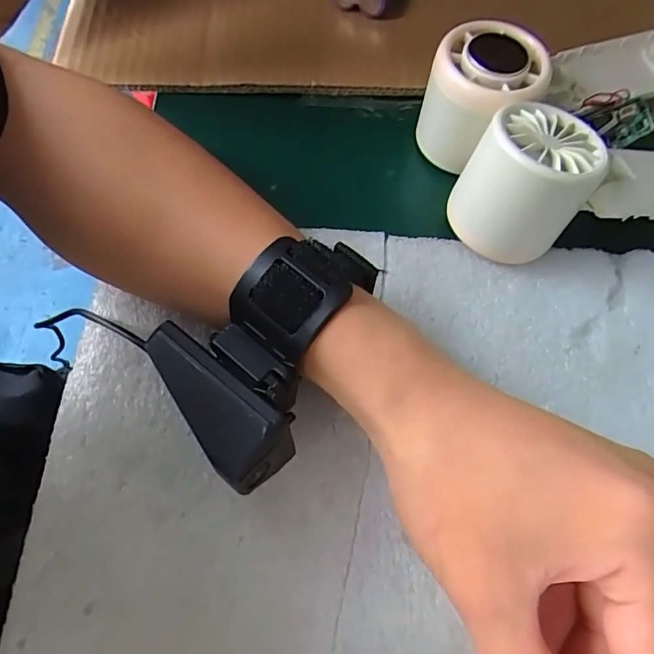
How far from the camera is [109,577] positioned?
18.9 centimetres

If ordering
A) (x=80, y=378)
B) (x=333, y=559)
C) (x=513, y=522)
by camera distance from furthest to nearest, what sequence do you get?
1. (x=80, y=378)
2. (x=333, y=559)
3. (x=513, y=522)

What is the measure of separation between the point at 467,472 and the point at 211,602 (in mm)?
115

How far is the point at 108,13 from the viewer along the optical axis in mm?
308

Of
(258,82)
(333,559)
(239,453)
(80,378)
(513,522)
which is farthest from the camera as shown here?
(258,82)

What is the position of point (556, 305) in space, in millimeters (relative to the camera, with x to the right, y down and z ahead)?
(111, -10, 238)

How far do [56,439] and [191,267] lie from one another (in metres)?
0.099

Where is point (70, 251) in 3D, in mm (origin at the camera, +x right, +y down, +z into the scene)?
(-115, -34, 222)

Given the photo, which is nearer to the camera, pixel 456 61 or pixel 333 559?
pixel 333 559

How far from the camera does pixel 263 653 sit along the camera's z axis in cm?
18.3

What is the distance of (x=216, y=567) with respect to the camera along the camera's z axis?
0.193 metres

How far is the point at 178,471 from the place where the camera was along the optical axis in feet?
0.676

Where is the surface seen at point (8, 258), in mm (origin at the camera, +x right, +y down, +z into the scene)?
(-665, -143, 1030)

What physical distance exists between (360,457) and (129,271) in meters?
0.125

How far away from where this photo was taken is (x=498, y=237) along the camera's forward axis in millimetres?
237

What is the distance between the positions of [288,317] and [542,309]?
0.136 meters

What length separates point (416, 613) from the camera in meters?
0.190

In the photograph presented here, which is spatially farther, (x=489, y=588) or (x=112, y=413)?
(x=112, y=413)

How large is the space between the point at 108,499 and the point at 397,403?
0.128 m

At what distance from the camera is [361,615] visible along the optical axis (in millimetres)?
190

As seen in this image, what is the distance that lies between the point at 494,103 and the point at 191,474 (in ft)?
0.693

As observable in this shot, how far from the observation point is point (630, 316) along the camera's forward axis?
0.782 feet

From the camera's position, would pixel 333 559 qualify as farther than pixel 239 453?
Yes
